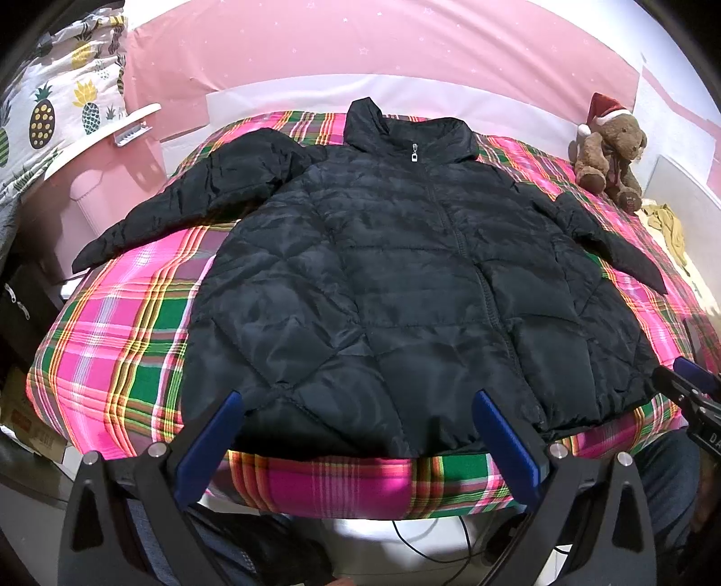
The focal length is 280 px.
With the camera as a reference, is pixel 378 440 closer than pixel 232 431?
No

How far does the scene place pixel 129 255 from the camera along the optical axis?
0.289 meters

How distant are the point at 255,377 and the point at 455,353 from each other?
0.139 meters

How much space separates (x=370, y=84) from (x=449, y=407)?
0.953 m

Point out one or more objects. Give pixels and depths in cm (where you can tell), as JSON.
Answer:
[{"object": "black quilted puffer jacket", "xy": [396, 280], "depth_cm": 23.7}, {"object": "Santa hat", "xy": [603, 107]}]

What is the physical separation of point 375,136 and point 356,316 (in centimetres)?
44.9

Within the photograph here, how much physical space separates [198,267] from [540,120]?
1161mm

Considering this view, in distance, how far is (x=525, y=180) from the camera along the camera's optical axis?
1.814 feet

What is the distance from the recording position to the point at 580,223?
1.162 feet

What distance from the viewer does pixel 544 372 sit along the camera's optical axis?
6.68 inches

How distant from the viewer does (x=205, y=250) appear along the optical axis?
297 mm

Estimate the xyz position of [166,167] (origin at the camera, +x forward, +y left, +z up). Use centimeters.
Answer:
(86.1, 81.1, 61.0)

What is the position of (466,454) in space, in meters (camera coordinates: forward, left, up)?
(0.173, -0.081, -0.107)

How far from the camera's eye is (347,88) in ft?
2.280

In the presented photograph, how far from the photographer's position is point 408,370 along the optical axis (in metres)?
0.183

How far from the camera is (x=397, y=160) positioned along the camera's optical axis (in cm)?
45.2

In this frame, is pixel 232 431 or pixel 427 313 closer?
pixel 232 431

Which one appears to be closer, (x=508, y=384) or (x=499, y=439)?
(x=499, y=439)
